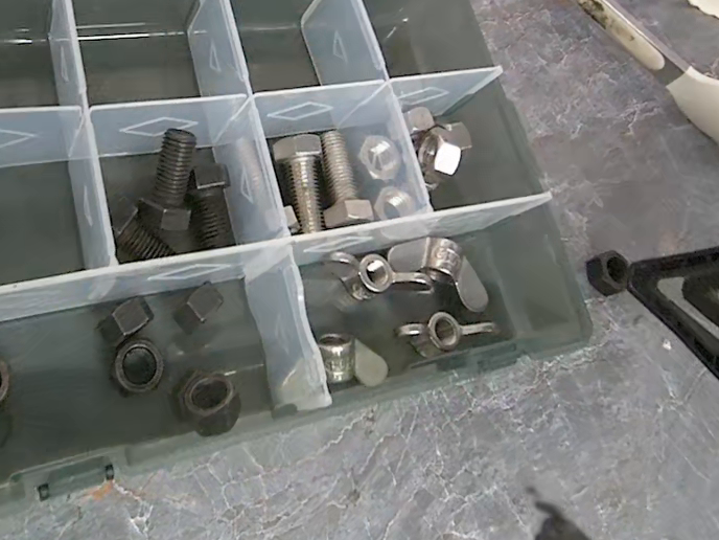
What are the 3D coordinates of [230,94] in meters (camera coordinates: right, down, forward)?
(-0.059, -0.075, 0.307)

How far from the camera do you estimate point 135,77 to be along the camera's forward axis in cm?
32.7

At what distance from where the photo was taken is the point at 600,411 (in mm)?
418

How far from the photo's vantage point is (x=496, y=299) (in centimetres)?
39.7

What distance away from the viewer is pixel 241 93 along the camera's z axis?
0.959ft

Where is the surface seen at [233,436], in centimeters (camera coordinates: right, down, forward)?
(-5.2, 6.1, 28.9)

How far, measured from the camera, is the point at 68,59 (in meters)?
0.27

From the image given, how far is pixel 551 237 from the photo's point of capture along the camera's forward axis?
14.42 inches

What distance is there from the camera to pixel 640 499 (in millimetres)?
415

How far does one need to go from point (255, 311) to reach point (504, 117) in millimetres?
160

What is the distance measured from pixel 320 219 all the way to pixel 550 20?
0.24m

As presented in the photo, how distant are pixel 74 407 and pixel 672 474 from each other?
31.3cm

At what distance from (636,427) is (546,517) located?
0.256 ft

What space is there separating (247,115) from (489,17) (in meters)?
0.23

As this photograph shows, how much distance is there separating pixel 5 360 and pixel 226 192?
4.75 inches

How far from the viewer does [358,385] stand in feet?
1.12

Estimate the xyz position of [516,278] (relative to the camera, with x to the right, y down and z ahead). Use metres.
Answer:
(0.076, 0.001, 0.388)

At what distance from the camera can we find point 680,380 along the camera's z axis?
1.478ft
